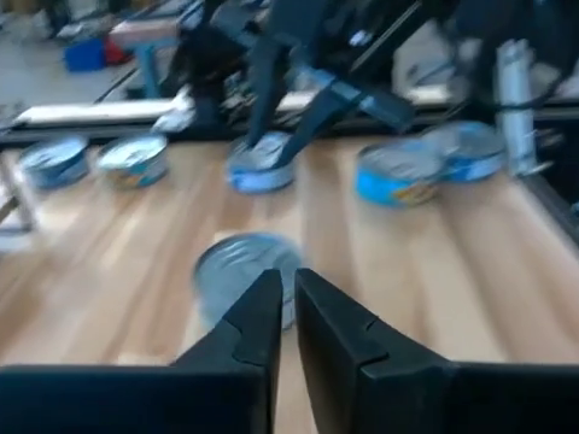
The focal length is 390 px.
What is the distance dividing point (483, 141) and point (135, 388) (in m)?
0.48

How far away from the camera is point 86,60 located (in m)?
3.92

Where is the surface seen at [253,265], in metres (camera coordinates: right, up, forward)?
(-0.028, -0.037, 0.299)

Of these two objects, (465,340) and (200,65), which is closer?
(465,340)

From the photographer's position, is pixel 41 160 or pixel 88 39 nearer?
pixel 41 160

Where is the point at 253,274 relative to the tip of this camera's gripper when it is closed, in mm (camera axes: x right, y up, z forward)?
(-28, -23, 182)

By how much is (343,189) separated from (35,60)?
503.4cm

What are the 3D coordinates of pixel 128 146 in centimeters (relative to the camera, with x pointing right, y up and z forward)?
(-20.8, 9.1, 48.8)

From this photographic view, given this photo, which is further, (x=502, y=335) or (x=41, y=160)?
(x=41, y=160)

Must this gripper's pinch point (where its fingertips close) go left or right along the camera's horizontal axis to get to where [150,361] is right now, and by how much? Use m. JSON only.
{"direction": "left", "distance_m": 0.099}

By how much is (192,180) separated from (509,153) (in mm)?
366

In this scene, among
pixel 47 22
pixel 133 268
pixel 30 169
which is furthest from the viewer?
pixel 47 22

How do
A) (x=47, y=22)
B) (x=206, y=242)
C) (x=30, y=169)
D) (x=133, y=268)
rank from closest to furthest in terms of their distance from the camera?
(x=133, y=268)
(x=206, y=242)
(x=30, y=169)
(x=47, y=22)

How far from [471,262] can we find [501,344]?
0.268 ft

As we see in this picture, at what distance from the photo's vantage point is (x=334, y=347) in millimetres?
70

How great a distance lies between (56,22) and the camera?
14.642 ft

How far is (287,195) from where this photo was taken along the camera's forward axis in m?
0.43

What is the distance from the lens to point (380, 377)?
0.05 meters

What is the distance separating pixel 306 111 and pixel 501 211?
22.0 cm

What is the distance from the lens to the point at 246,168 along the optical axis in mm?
426

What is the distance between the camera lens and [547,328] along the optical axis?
11.18 inches

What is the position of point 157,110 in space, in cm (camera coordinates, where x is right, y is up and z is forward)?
(-21.4, 17.2, 61.6)

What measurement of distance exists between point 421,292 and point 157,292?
21.5cm

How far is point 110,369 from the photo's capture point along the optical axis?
3.4 centimetres

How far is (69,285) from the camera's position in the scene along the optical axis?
0.33 m

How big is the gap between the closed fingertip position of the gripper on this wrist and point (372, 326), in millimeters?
40

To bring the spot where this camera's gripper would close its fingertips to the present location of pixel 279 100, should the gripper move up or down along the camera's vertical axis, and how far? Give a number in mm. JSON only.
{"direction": "up", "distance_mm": 120}
